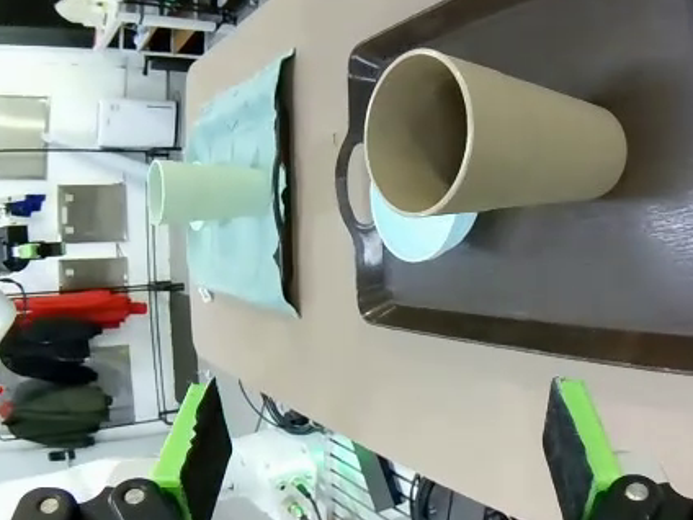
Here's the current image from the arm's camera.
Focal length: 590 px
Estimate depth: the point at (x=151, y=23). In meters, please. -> 3.003 m.
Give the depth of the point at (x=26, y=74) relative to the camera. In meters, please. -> The depth is 3.913 m.
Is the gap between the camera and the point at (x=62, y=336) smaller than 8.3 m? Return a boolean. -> True
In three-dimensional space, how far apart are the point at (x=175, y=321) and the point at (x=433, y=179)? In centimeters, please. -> Around 430.5 cm.
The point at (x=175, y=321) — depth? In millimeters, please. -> It's 4400 mm away.
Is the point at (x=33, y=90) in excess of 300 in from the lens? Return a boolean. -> False
